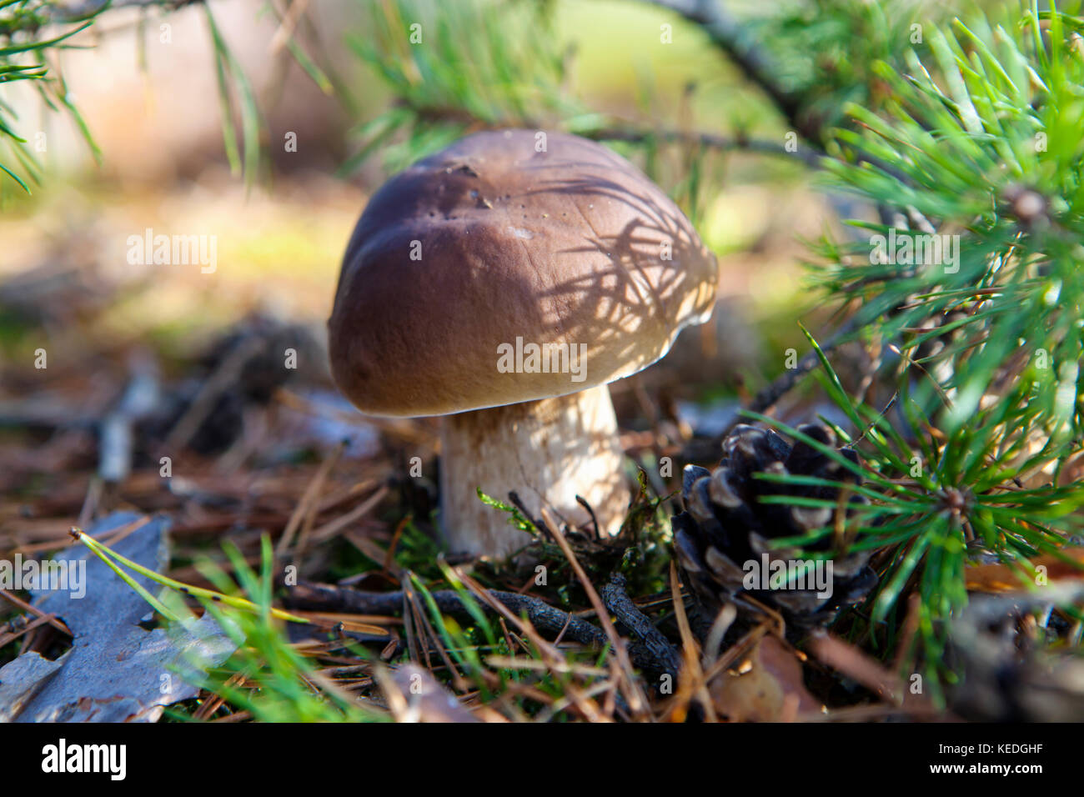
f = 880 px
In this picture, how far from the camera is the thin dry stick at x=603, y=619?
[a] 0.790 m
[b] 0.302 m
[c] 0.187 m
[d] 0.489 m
c
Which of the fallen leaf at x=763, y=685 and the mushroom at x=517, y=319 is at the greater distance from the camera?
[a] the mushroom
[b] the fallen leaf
a
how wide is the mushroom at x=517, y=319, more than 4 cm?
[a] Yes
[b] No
a
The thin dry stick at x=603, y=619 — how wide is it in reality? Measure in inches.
0.1 in.
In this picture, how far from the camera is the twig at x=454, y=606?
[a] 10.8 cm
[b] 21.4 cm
b
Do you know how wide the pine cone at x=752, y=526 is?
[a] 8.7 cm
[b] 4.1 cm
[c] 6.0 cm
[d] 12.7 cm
b
